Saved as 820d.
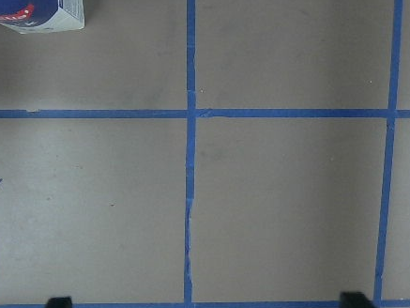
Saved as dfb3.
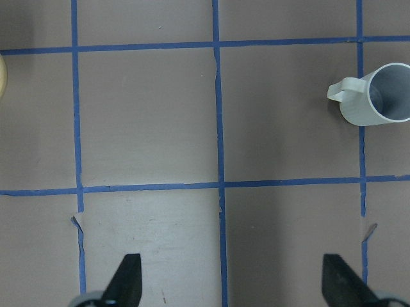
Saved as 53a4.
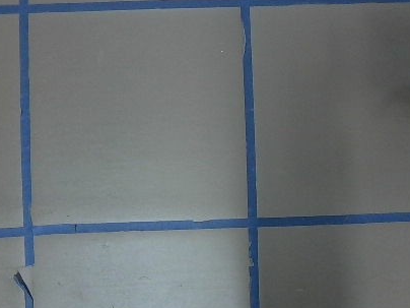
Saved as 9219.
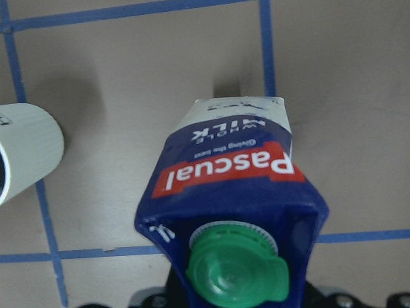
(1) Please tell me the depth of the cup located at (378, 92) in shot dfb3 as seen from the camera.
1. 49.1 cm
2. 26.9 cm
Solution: 1.
